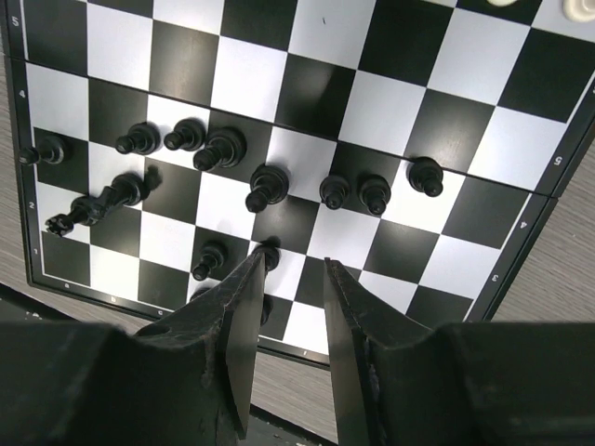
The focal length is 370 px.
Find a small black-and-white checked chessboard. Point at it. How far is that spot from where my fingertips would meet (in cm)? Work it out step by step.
Where the fingertips would meet: pixel (292, 266), depth ~ 14.9 cm
Small black-and-white checked chessboard: pixel (348, 87), depth ~ 16.2 cm
Ahead = object depth - fingertip depth = 16.2 - 14.9 = 1.3 cm
Right of the fingertips ~ 2.5 cm
Down from the fingertips ~ -7.8 cm
Straight-line distance = sqrt(ahead**2 + right**2 + down**2) = sqrt(1.3**2 + 2.5**2 + (-7.8)**2) = 8.3 cm
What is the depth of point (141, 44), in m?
0.166
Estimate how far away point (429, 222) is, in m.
0.182
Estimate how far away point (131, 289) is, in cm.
22.4
